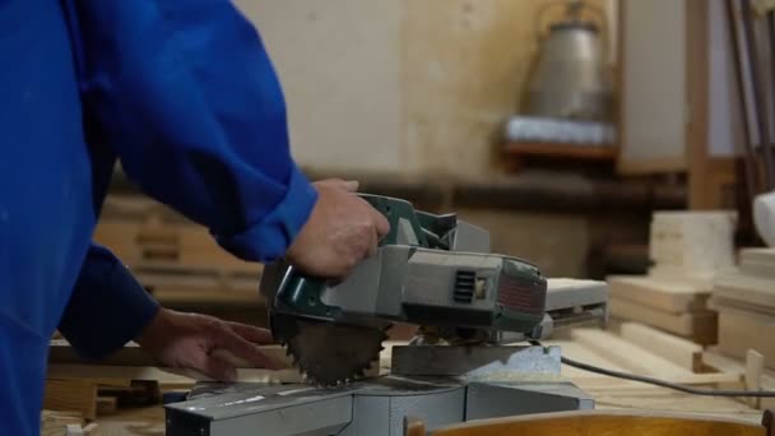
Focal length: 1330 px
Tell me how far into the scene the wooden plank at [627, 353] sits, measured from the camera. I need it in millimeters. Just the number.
2412

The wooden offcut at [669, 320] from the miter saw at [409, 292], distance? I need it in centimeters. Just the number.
94.6

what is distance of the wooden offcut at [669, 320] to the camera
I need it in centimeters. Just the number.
255.3

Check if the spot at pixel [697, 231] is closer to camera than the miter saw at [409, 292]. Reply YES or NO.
NO.

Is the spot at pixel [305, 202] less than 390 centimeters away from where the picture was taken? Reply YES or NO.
YES.

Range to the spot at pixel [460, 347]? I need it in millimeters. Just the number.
1915

